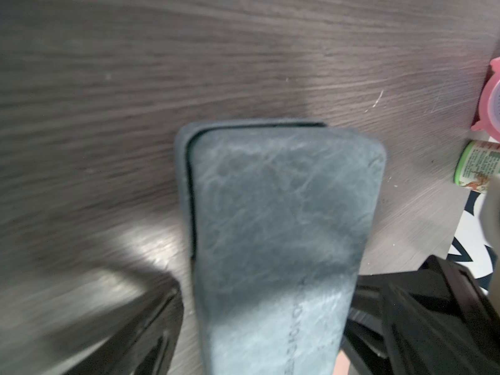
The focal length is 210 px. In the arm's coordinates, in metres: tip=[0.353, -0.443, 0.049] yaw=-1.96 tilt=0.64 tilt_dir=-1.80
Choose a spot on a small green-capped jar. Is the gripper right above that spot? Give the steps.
Small green-capped jar: at (489, 164)
Where the gripper would land: (248, 266)
Gap right in the picture: about 0.317 m
Gap up in the picture: about 0.006 m
Picture right, in the arm's axes = (cos(yaw), sin(yaw)) = (cos(-1.96), sin(-1.96)) = (-0.379, -0.925)
Picture up, in the arm's axes = (-sin(yaw), cos(yaw)) = (0.925, -0.379)
Move = gap right * picture right + gap up * picture up = 0.317 * (-0.379, -0.925) + 0.006 * (0.925, -0.379) = (-0.115, -0.295) m
Goal = tip + move = (0.353, -0.443) + (-0.115, -0.295) = (0.238, -0.738) m
Length of the move = sqrt((-0.115)^2 + (-0.295)^2) = 0.317 m
Lined up (within 0.02 m)? 0.317 >= 0.02, so no
